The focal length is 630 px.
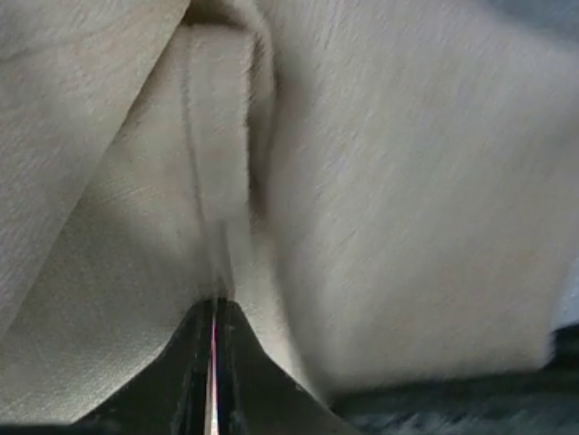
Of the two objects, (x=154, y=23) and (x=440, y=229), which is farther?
(x=440, y=229)

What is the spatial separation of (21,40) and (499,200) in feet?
0.288

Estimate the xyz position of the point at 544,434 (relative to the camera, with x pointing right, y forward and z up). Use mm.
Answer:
(39, 99, -33)

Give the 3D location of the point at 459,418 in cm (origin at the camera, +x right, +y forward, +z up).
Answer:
(2.7, 10.4, -3.3)

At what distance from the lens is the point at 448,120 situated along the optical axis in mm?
127

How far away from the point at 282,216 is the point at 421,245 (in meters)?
0.028

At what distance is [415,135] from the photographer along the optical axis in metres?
0.127

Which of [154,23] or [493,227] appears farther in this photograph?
[493,227]

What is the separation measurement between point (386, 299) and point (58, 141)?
0.214 feet

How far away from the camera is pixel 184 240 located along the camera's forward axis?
0.419ft

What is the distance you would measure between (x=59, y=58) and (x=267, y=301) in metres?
0.072

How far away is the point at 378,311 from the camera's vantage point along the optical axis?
11.9 cm

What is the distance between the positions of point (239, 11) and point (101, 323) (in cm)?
6.5

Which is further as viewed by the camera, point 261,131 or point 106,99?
point 261,131

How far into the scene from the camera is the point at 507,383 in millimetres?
106

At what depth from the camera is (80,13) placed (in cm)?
9.0

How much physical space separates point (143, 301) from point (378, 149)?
2.21 inches

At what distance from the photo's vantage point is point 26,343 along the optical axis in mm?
111

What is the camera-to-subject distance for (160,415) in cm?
8.2

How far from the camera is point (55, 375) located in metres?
0.118

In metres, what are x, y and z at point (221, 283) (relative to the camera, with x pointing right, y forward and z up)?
(-0.015, 0.139, -0.015)
